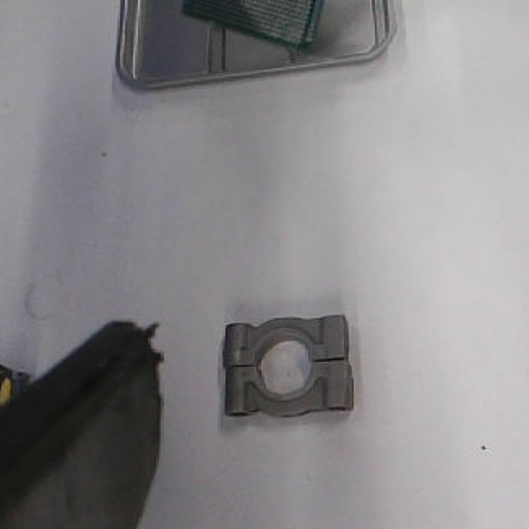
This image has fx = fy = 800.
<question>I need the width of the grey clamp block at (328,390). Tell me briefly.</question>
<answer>I'd put it at 5.1 cm.</answer>
